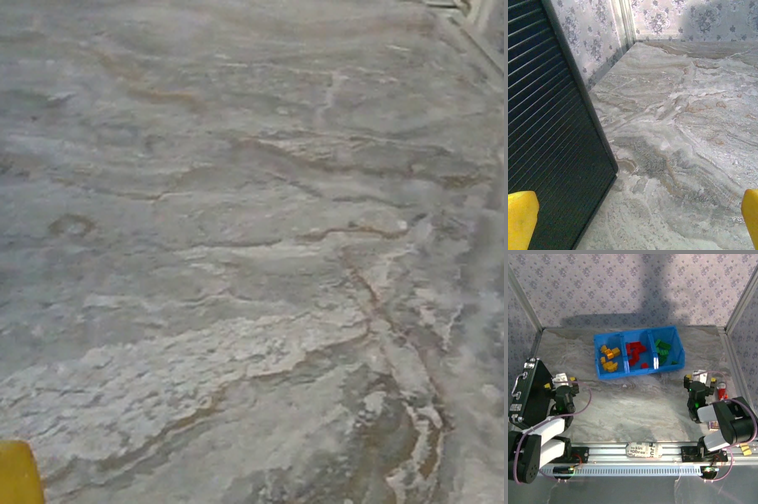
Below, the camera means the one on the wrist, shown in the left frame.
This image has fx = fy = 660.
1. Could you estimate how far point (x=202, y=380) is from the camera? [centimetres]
20.1
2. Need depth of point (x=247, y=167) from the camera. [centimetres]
27.5
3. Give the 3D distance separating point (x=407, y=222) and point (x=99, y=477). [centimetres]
14.9
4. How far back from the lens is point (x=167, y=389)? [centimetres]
19.8
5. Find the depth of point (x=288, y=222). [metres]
0.254
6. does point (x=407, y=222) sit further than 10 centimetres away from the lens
Yes.
